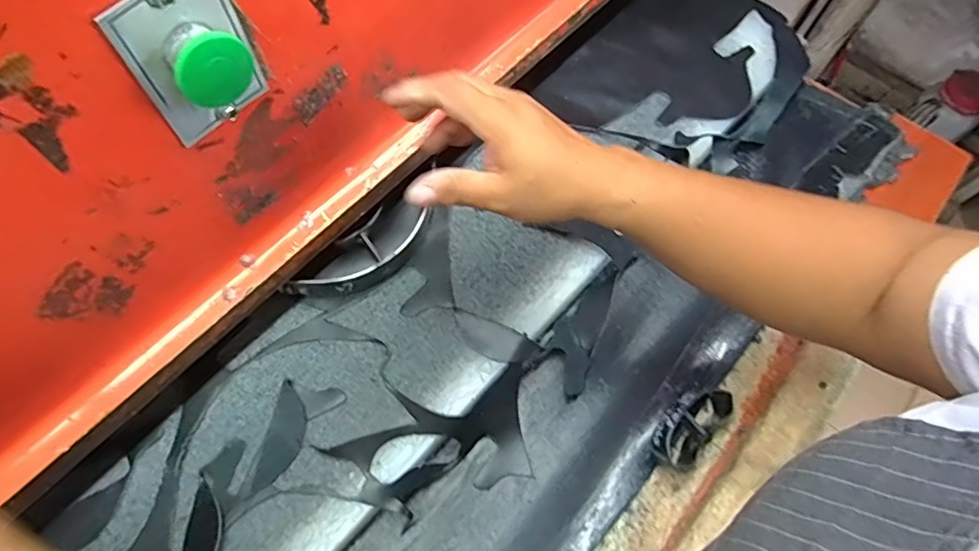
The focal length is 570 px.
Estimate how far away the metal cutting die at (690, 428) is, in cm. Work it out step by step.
Edges: (718, 388), (662, 464)
True size ≈ 7.8 cm
Size in the image = √((718 - 662)² + (464 - 388)²) = 94 px
Depth = focal length · true size / size in the image = 570 · 7.8 / 94 = 47.3 cm
